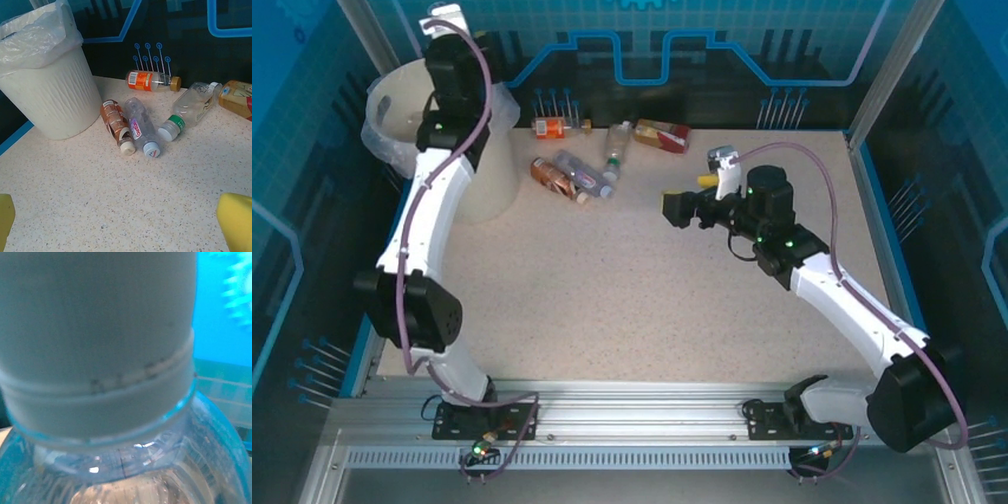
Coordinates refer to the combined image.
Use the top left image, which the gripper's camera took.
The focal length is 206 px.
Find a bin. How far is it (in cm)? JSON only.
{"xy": [48, 94], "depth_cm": 49.0}
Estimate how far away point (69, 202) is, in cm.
44.0
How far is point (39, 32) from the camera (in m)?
0.393
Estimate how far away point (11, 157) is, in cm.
63.0
